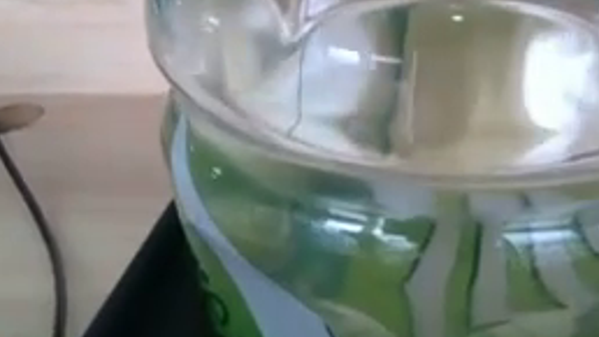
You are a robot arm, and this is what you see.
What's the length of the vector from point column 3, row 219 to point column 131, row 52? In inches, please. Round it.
Roughly 6 inches
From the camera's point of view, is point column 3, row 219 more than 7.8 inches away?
Yep
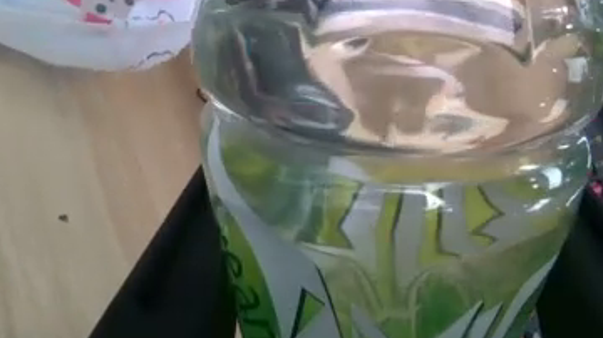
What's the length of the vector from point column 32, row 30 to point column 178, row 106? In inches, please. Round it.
Roughly 7 inches
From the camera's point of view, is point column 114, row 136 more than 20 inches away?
Nope
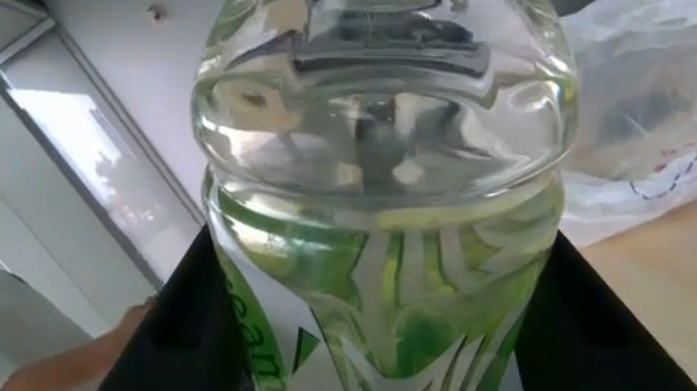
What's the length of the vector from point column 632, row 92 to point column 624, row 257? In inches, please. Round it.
Roughly 10 inches
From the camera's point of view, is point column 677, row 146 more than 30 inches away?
Nope
